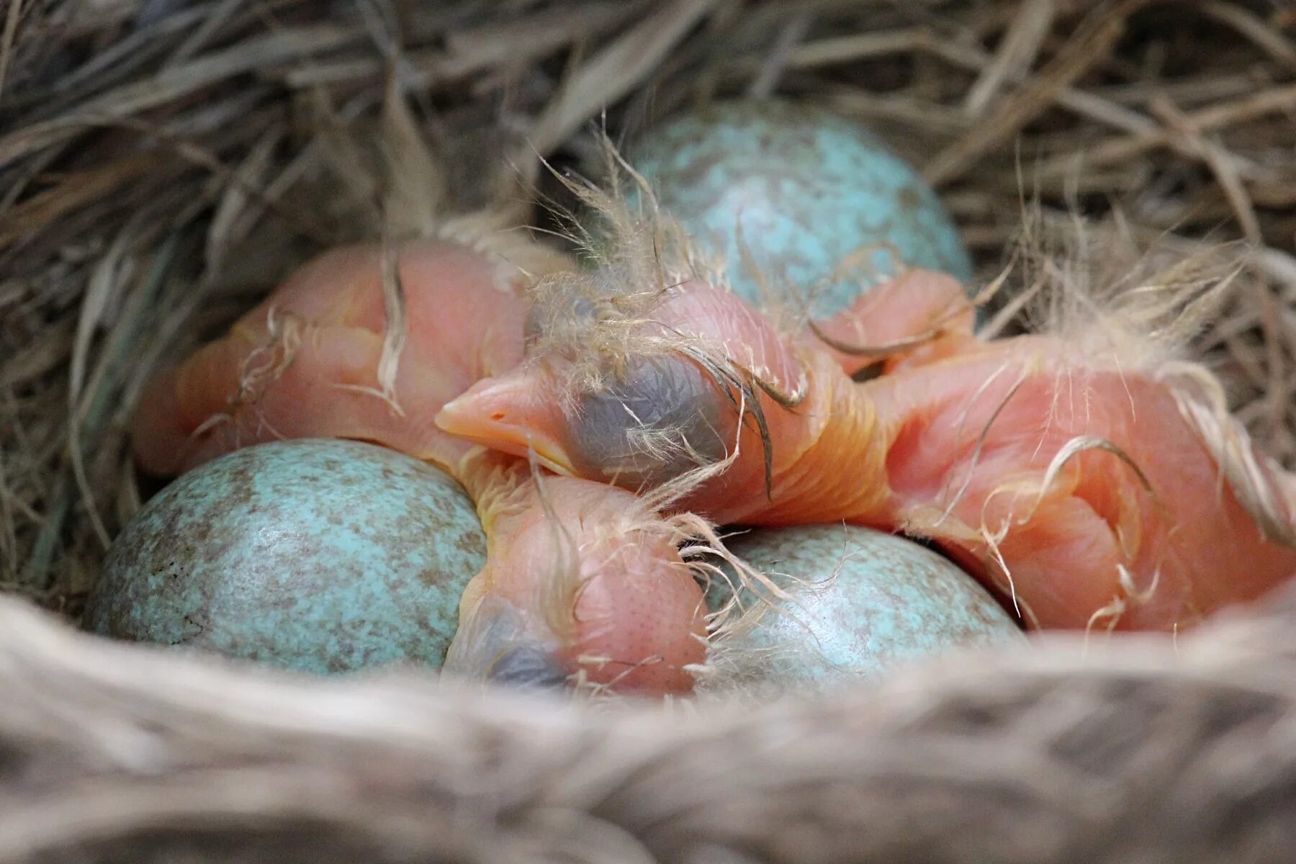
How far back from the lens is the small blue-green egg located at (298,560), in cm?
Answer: Roughly 13.2 cm from the viewpoint.
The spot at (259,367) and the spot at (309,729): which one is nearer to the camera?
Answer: Looks like the spot at (309,729).
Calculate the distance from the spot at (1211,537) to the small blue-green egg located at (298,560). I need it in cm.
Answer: Around 7.0 cm.
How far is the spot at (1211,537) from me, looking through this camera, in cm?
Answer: About 15.0 cm.
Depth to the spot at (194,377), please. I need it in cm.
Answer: Estimated at 15.6 cm.
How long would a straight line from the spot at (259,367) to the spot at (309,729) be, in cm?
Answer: It's about 5.5 cm.
